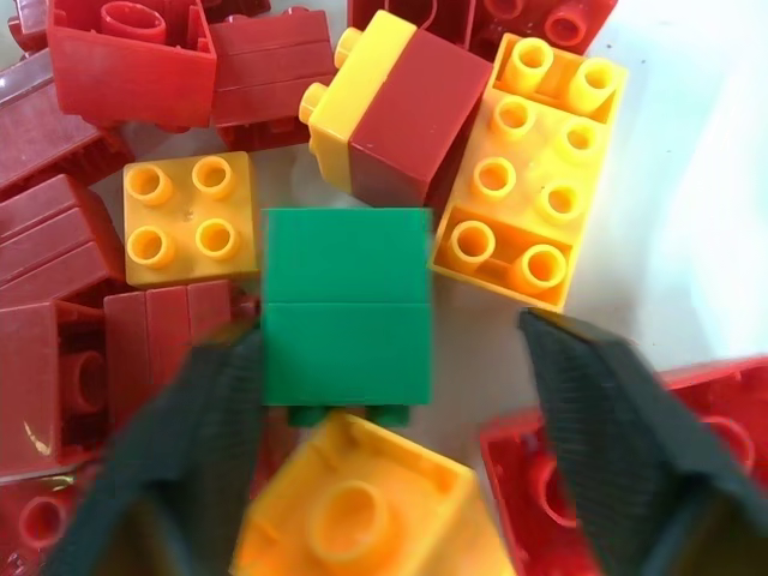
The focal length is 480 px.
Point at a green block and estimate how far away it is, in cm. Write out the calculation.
Position in the image: (329, 255)
Edge pixels: (265, 255), (427, 255)
Apparent size = 427 − 265 = 162 px
True size ≈ 3.2 cm
Distance = focal length × true size / apparent size = 480 × 3.2 / 162 = 9.5 cm
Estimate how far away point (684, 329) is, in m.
0.116
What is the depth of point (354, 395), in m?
0.092
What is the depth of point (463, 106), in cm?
9.9
